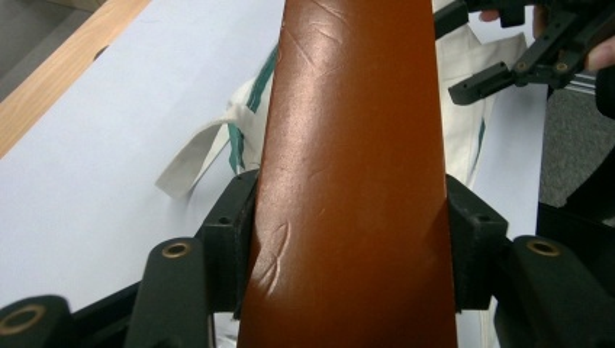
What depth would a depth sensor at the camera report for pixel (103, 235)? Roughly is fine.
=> ~11 inches
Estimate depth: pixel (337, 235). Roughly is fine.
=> ~3 inches
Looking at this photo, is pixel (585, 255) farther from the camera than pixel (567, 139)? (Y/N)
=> N
